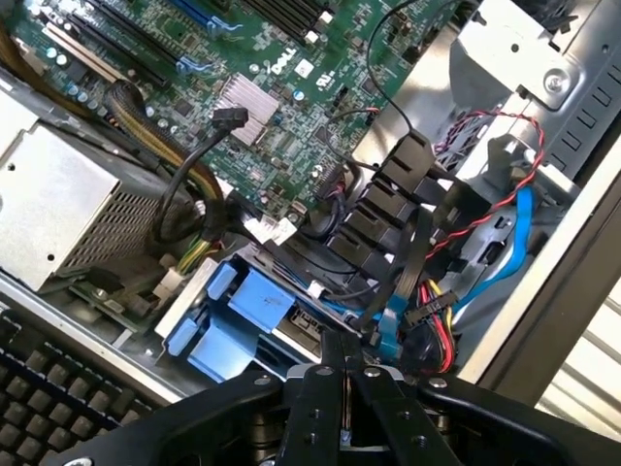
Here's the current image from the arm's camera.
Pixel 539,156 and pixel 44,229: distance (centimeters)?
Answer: 23.9 cm
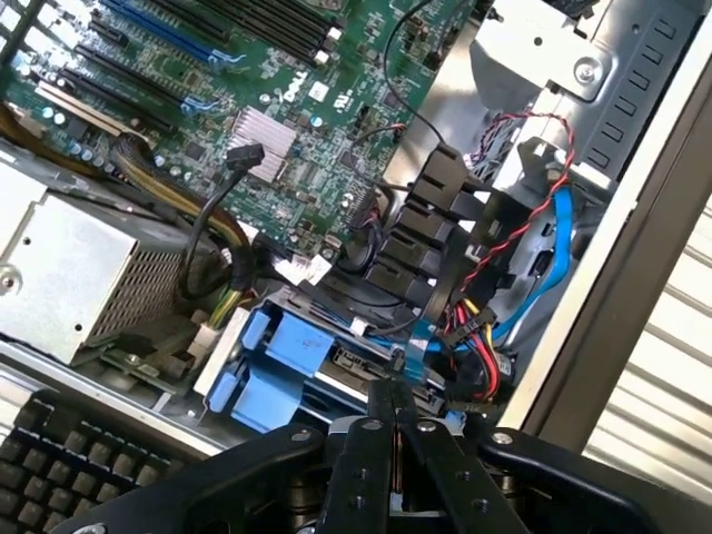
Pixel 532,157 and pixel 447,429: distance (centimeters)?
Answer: 16.5 cm
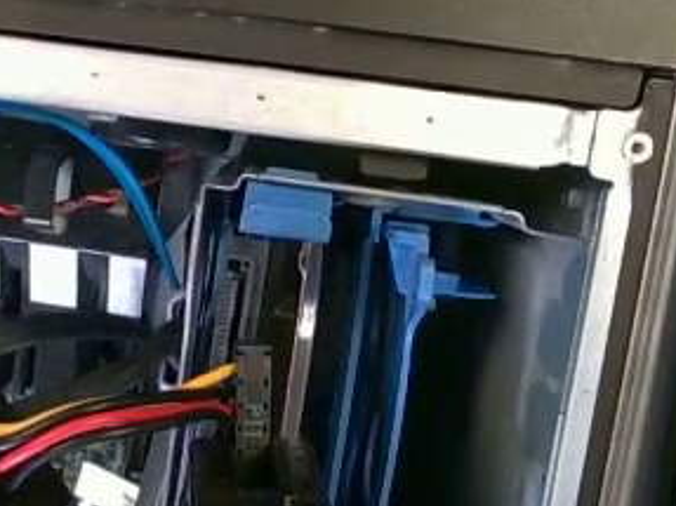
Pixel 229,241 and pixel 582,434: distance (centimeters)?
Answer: 7.1 cm
